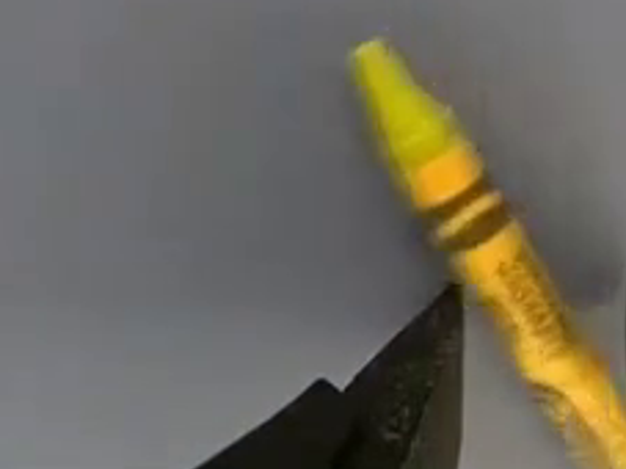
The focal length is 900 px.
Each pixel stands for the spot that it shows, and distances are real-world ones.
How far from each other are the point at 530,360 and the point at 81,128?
57mm

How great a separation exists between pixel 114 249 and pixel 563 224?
0.051m

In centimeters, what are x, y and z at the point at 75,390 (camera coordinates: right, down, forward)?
(-2.5, 1.7, 10.3)

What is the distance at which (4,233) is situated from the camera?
0.317 ft

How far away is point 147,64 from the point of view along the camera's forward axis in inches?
3.65

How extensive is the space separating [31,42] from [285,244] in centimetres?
3.3

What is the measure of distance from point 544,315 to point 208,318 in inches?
1.51

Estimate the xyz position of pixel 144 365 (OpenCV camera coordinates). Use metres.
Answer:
(-0.018, 0.014, 0.103)

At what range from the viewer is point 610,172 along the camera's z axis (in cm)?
10.3

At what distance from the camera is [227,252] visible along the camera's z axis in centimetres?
10.0

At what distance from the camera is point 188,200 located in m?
0.098

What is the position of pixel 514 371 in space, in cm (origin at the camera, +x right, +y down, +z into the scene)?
(2.5, 1.7, 11.0)

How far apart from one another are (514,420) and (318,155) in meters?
0.043

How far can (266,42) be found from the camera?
0.093 meters

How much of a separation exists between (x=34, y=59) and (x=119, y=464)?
0.151ft

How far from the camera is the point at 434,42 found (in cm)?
9.5

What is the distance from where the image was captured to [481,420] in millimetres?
111

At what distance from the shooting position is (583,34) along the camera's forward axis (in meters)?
0.097
